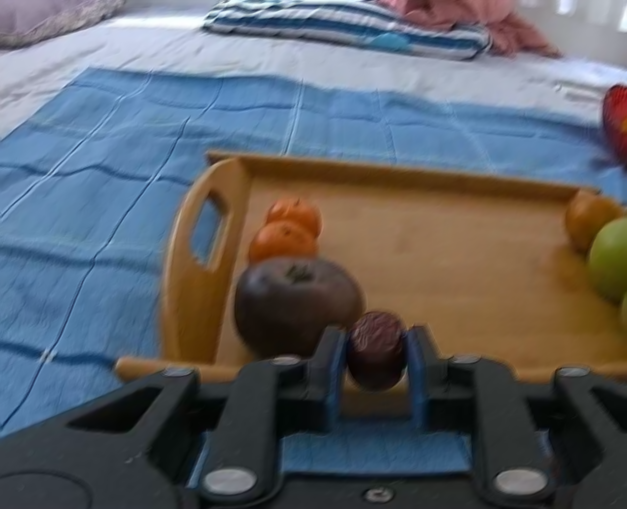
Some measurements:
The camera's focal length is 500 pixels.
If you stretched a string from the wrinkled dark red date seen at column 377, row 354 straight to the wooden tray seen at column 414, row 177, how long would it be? 31.1 cm
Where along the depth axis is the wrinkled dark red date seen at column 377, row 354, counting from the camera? 13.7 cm
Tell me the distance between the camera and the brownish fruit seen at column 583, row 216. 34.0 cm
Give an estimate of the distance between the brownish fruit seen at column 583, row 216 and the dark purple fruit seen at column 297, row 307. 25.0 cm
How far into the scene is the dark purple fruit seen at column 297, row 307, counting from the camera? 22.1 cm
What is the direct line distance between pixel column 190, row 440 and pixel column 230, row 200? 28.2 cm
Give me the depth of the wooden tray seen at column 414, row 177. 42.5 cm
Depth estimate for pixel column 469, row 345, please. 27.0 cm
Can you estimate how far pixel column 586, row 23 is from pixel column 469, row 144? 146.0 cm
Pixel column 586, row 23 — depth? 150.4 cm
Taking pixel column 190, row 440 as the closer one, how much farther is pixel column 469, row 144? 45.9 cm
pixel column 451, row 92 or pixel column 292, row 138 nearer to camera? Pixel column 292, row 138
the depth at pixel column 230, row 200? 36.1 cm
